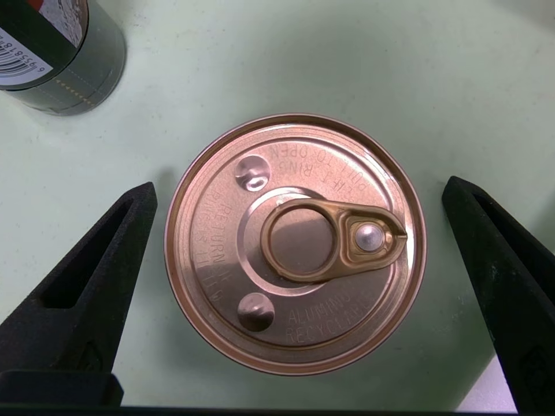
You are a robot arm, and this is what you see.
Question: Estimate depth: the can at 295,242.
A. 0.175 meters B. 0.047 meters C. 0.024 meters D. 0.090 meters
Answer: D

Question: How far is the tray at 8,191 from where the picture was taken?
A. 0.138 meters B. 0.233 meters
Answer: A

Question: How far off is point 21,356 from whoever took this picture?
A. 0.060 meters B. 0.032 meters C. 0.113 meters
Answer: A

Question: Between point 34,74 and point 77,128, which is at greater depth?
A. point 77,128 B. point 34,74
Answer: A

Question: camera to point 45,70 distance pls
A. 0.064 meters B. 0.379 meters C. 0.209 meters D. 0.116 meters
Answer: D

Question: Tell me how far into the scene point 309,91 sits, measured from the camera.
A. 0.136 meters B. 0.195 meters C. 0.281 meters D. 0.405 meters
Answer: A

